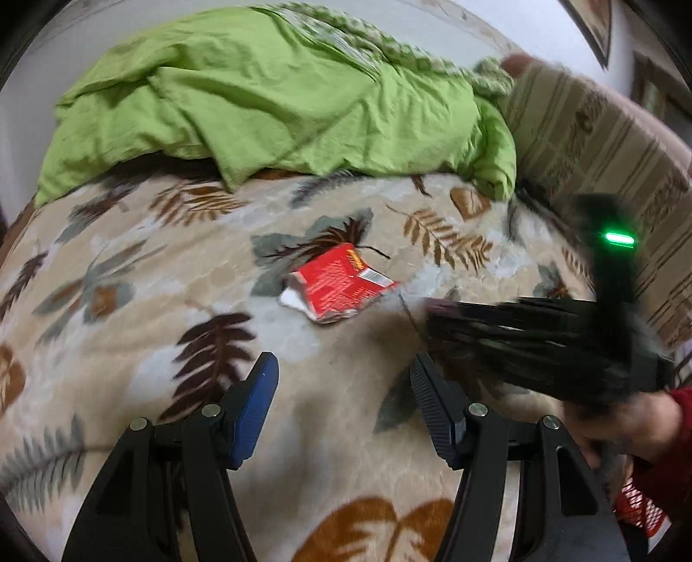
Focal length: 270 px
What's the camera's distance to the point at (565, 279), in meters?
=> 0.344 meters, roughly.
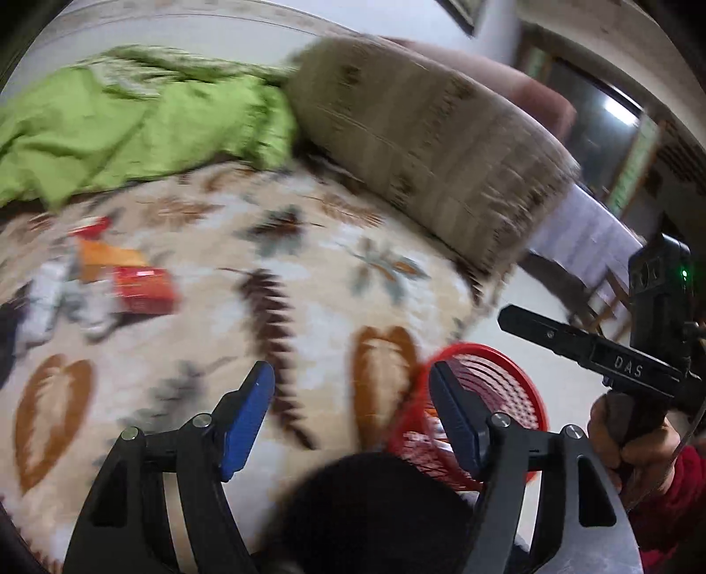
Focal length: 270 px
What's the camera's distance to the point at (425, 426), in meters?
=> 0.238 meters, roughly.
